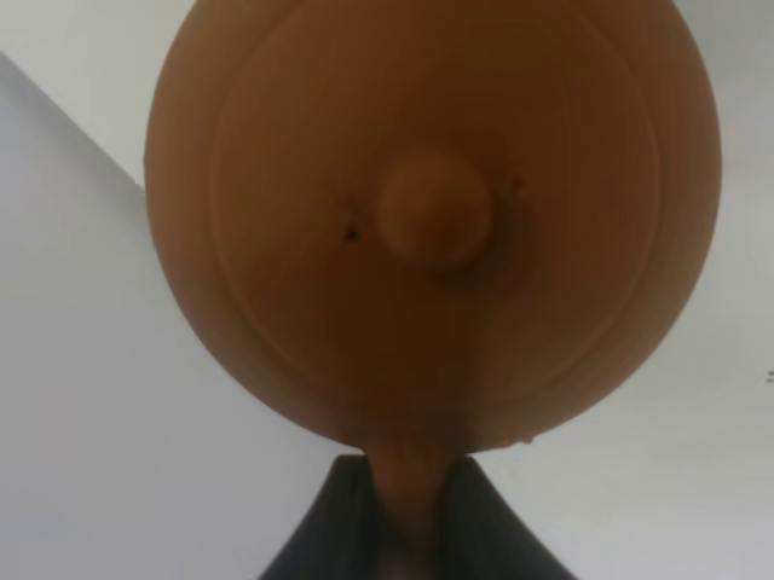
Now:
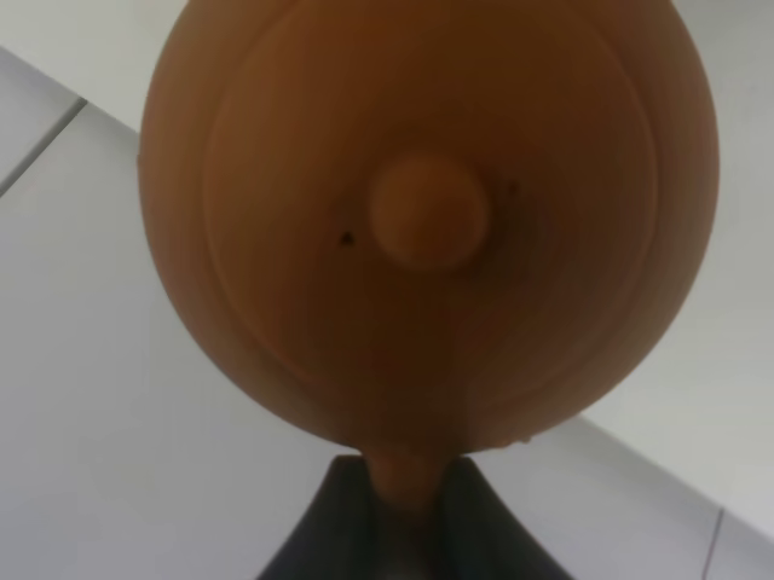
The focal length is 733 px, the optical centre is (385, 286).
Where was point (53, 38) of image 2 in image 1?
out of view
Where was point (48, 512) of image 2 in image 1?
out of view
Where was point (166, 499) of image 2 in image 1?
out of view
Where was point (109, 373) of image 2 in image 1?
out of view
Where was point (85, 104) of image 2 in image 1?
out of view
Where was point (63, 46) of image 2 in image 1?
out of view
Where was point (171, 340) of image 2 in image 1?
out of view
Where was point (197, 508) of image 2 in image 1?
out of view
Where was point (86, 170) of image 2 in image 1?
out of view
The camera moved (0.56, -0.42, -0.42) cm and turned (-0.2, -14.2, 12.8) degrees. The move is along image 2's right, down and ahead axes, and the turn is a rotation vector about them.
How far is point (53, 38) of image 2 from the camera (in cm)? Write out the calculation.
In image 1: out of view, so can't triangulate
Depth ≈ 31.6 cm
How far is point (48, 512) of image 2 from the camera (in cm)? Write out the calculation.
In image 1: out of view, so can't triangulate
Depth ≈ 37.5 cm
